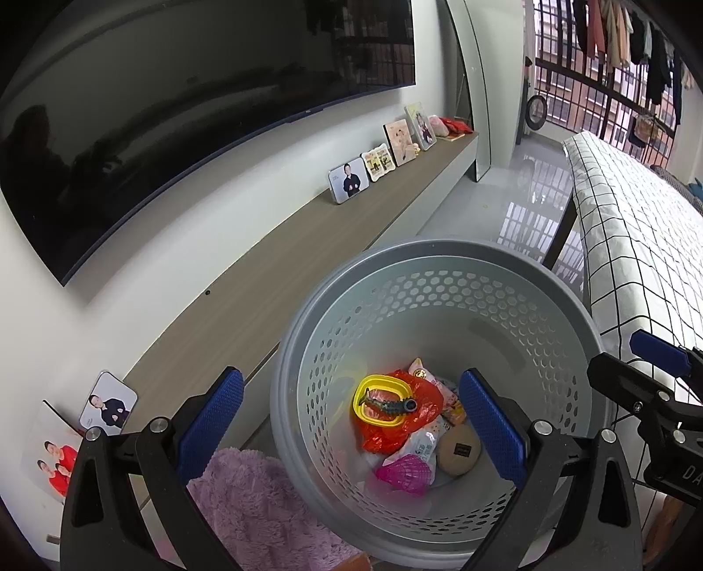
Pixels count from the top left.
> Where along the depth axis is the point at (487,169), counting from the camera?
~177.3 cm
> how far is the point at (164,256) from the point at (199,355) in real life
~25.8 cm
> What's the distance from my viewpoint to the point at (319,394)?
~22.3 cm
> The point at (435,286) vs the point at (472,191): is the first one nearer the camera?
yes
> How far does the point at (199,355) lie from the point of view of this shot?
~54.9 cm
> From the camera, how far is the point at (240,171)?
~62.3 cm
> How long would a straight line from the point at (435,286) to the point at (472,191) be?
~163.7 cm
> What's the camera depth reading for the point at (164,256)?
~54.3 cm
